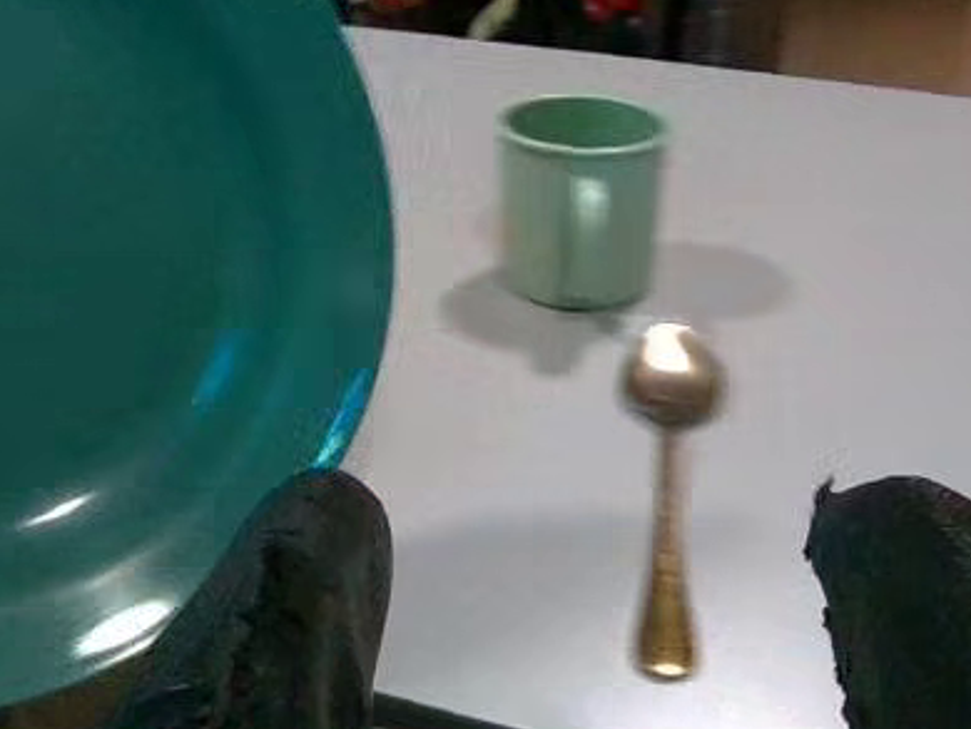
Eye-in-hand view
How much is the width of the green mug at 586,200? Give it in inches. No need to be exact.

3 inches

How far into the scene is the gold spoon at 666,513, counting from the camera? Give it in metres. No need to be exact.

0.35 metres

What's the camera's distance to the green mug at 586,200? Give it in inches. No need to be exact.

17 inches

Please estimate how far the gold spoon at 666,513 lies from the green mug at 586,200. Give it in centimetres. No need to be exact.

16 centimetres

